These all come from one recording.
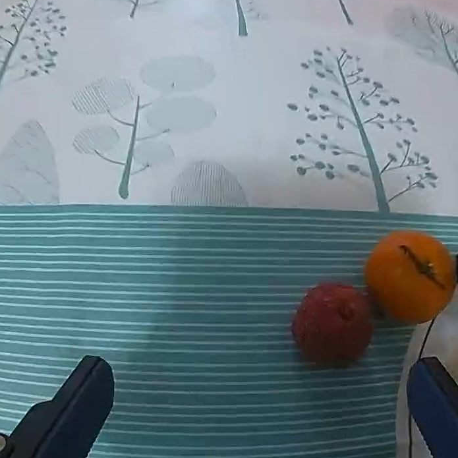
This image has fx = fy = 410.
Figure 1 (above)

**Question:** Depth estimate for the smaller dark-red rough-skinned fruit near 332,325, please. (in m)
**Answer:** 0.142 metres

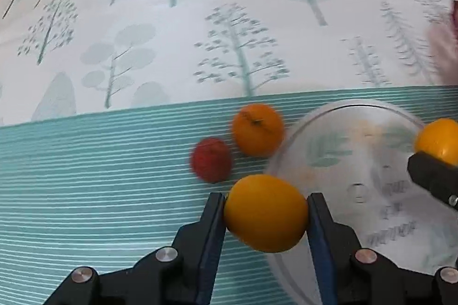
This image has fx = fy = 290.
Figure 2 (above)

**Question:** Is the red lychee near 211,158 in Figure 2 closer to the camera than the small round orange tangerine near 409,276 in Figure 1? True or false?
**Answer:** False

